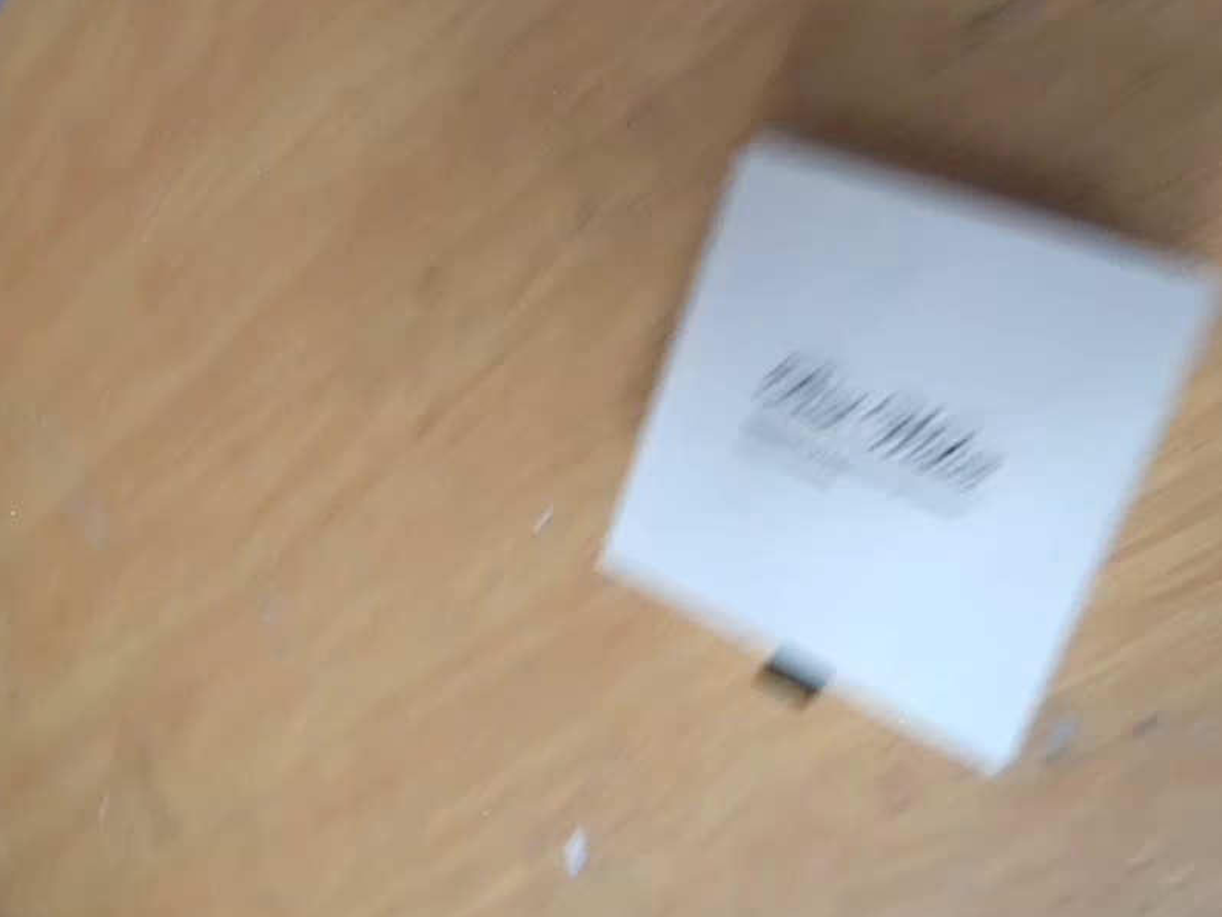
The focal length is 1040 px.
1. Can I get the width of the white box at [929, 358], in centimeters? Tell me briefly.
I'd estimate 7.8 cm.
